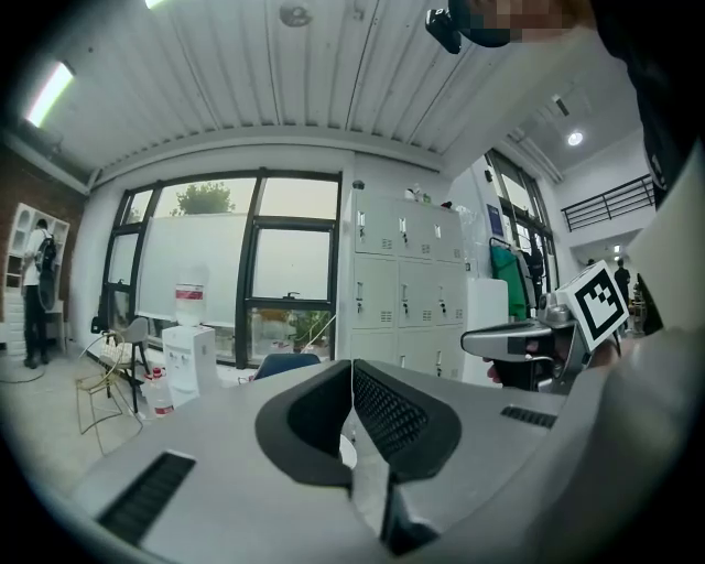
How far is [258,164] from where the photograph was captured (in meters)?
1.641

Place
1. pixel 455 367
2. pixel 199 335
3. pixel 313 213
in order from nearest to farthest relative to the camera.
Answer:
1. pixel 199 335
2. pixel 455 367
3. pixel 313 213

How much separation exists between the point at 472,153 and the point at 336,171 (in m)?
1.625

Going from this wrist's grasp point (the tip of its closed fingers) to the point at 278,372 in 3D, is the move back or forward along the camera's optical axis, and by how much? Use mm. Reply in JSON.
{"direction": "forward", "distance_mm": 667}

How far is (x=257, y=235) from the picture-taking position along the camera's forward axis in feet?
5.383

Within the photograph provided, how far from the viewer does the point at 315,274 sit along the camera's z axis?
1728 millimetres

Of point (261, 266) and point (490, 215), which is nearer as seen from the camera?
point (261, 266)

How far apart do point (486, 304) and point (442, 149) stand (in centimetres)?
198.5

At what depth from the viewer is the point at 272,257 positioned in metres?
1.662

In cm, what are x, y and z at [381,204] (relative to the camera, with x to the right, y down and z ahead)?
(21.1, -51.9, 110.1)

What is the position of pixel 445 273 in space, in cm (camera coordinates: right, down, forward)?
(69.6, -3.5, 114.0)

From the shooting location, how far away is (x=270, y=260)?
65.18 inches

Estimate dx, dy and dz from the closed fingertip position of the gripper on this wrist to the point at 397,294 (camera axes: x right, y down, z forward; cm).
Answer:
(28.4, 5.1, 93.4)

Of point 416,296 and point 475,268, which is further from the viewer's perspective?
point 475,268

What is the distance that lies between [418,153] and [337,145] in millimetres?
989

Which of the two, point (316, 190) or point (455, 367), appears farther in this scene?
point (316, 190)

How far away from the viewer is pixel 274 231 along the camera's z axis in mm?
1690

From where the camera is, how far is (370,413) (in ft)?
0.264

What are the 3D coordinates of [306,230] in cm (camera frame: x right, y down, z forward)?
(-49.0, -52.3, 175.6)

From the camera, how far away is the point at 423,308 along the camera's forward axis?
42.13 inches

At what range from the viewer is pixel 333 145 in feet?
5.144

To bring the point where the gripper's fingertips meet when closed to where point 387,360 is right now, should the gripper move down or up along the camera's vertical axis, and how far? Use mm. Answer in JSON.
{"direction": "down", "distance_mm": 470}

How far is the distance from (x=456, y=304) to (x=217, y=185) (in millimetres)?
2909

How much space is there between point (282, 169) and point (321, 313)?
5.969 feet

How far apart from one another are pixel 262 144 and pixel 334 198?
3.492ft

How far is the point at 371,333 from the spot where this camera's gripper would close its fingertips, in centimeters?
92.6

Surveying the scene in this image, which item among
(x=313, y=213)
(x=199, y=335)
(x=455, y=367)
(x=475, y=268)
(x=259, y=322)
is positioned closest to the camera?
(x=199, y=335)
